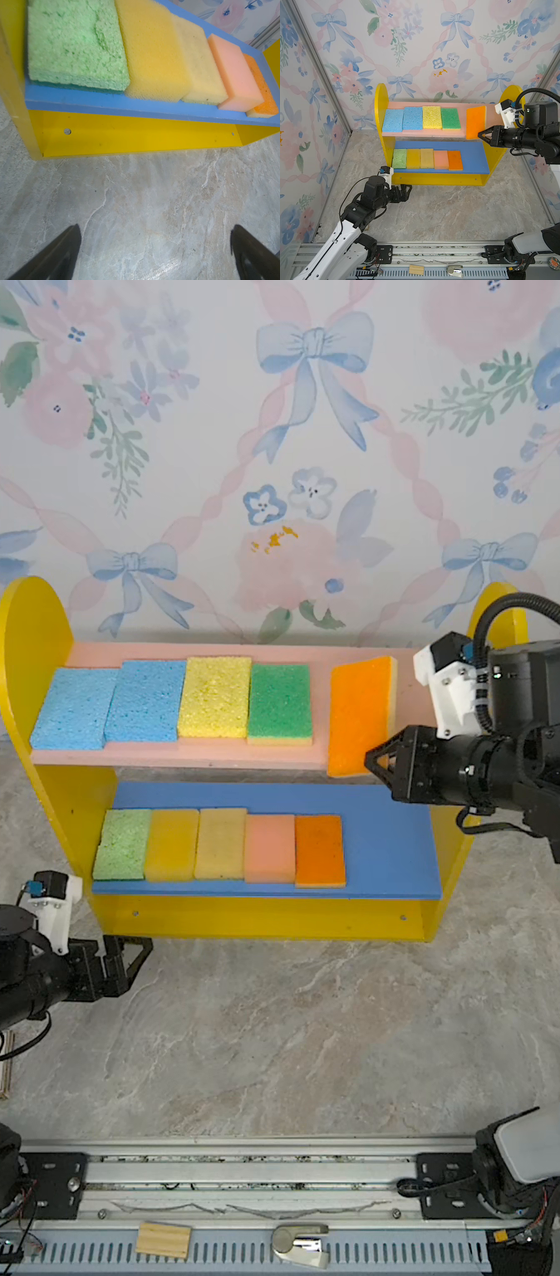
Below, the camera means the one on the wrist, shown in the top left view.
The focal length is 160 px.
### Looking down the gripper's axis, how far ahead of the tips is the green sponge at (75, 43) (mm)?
79 millimetres.

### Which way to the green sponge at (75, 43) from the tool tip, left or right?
Left.

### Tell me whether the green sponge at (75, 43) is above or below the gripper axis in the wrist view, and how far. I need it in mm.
Up by 98 millimetres.

